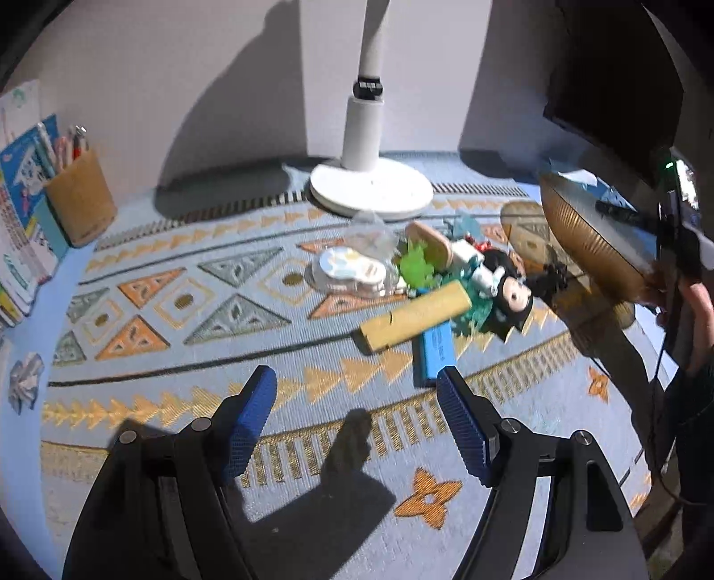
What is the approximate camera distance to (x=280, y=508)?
11.8cm

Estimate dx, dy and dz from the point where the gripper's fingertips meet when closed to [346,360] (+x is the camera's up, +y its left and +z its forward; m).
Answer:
(-0.008, 0.004, 0.055)

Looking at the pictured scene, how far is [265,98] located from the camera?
0.934 feet

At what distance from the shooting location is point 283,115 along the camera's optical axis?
0.312m

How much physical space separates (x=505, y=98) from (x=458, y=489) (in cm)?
57.4

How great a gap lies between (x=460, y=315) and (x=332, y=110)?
0.329 metres

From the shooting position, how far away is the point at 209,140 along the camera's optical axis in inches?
11.90

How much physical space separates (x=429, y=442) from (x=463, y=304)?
96 mm

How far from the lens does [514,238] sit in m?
0.305

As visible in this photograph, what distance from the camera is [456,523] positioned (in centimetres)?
11.5

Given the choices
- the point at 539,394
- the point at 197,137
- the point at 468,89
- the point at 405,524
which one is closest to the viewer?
the point at 405,524

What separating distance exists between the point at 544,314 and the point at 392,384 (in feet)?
0.587

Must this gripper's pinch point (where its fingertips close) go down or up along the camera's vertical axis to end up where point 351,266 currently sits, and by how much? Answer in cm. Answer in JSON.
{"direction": "up", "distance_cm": 6.1}

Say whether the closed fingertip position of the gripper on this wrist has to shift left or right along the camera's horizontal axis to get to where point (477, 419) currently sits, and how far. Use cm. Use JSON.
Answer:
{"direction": "right", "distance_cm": 4.0}

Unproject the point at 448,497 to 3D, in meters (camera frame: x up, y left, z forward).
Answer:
(-0.121, -0.058, 0.127)

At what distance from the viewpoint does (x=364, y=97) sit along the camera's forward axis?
265 millimetres

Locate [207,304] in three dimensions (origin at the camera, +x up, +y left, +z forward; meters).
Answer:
(-0.005, 0.122, 0.206)

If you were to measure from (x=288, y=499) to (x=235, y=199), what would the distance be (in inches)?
12.66

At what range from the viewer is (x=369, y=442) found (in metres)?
0.150

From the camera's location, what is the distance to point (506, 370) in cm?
18.7

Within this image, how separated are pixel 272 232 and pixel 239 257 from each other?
0.150 ft

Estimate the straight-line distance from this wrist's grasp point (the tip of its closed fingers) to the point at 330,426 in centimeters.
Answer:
5.2

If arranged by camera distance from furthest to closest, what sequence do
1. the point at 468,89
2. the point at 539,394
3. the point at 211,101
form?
1. the point at 468,89
2. the point at 211,101
3. the point at 539,394

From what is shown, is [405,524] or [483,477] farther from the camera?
[405,524]

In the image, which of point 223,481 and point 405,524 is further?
point 405,524

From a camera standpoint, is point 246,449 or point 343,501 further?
point 343,501

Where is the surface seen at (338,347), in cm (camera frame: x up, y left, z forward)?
(-3.5, 1.1, 19.1)
